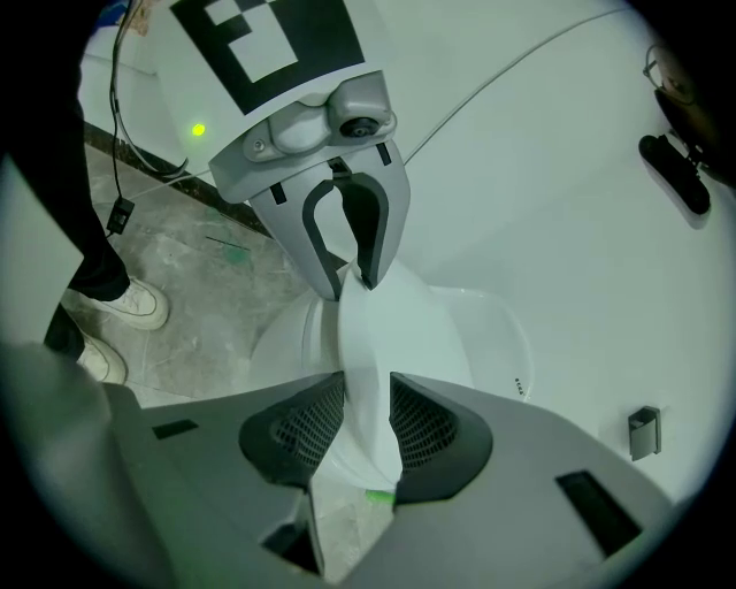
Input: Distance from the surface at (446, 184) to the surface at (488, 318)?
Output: Approx. 47.3 centimeters.
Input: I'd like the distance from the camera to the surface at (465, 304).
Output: Approx. 46.1 centimeters.
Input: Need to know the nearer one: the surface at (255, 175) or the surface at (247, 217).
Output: The surface at (255, 175).
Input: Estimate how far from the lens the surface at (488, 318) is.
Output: Approx. 43.7 centimeters.
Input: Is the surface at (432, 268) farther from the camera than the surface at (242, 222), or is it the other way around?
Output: The surface at (432, 268).
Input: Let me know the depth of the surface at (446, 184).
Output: Approx. 53.4 centimeters.
